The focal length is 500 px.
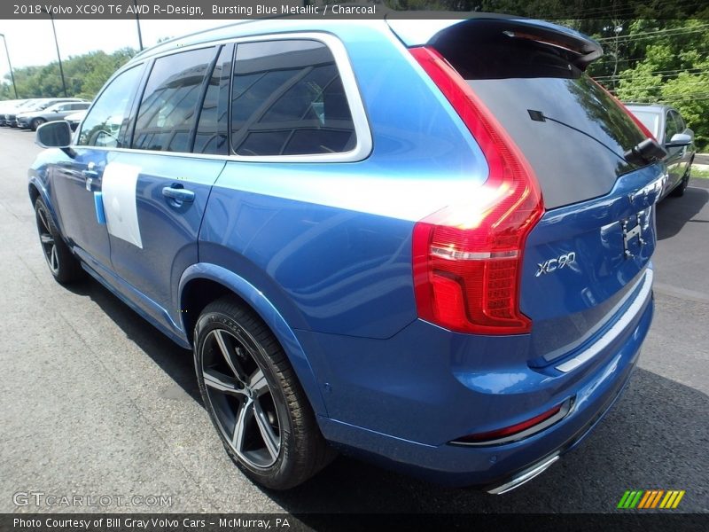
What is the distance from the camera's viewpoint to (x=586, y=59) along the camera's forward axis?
2258mm

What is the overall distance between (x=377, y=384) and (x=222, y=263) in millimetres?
830

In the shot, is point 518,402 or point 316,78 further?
point 316,78

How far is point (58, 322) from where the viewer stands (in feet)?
12.7

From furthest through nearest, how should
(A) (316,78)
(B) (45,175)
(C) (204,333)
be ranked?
(B) (45,175), (C) (204,333), (A) (316,78)

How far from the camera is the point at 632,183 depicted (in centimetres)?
185

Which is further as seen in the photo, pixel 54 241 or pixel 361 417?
pixel 54 241

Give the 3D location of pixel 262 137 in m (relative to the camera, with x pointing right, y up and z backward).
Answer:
(-0.37, 0.52, -2.01)

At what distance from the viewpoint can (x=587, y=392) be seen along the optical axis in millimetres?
1671

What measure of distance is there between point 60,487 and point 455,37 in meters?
2.44

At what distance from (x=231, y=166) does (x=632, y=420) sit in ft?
7.77

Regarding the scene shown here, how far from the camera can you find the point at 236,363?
218cm

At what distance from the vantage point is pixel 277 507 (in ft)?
6.89

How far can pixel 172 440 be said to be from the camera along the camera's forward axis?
2.50m

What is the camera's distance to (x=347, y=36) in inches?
68.0

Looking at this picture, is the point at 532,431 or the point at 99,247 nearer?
the point at 532,431

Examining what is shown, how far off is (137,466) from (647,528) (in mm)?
2191

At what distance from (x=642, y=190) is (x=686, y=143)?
372 cm

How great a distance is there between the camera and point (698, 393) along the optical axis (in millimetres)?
2824

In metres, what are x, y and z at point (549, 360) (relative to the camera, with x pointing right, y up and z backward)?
(0.60, -0.29, -1.54)

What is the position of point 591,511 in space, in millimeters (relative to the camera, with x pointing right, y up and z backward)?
(977, -1010, -2049)

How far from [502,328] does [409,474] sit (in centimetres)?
64

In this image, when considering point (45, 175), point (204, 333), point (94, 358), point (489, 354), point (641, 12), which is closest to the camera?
point (489, 354)
